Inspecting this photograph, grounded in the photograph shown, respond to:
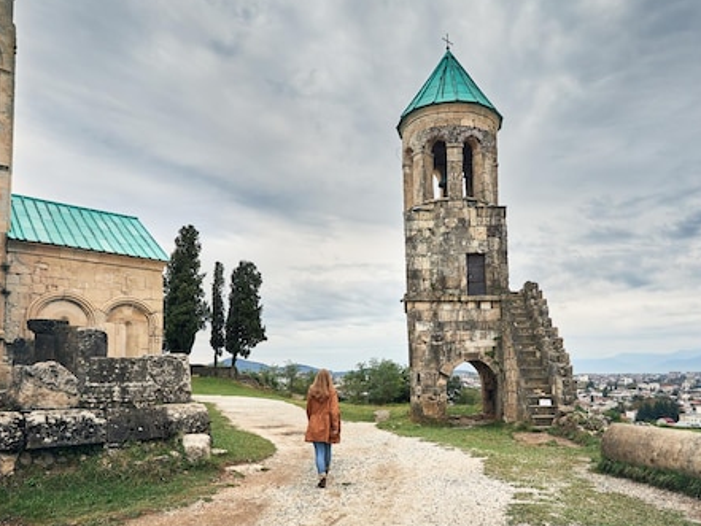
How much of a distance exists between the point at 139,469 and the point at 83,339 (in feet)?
8.12

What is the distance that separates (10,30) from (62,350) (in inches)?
293

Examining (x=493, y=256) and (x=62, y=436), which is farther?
(x=493, y=256)

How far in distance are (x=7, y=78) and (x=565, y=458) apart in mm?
14593

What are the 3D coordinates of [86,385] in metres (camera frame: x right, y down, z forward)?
(-3.83, 1.79, 8.38)

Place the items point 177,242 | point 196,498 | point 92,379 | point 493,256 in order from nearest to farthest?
1. point 196,498
2. point 92,379
3. point 493,256
4. point 177,242

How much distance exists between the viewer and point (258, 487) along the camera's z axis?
772cm

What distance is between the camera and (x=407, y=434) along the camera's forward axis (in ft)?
44.1

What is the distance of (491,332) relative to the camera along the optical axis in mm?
16180

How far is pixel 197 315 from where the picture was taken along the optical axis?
114 ft

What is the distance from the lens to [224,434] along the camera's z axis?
12.0m

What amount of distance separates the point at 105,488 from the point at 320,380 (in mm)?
3102

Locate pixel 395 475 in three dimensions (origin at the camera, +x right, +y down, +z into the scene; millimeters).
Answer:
(709, 3288, 8377)

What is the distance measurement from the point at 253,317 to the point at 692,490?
33.9m

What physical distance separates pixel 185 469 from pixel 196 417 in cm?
87

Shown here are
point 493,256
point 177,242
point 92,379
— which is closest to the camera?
point 92,379

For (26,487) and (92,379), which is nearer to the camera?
(26,487)

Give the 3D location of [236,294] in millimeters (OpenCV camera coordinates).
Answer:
(-7812, 2210, 38788)

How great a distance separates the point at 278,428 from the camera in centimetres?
1427

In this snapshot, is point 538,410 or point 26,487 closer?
point 26,487

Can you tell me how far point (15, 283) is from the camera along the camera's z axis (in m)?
16.7

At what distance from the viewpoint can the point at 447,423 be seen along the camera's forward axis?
50.9 feet

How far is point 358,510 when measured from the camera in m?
6.42
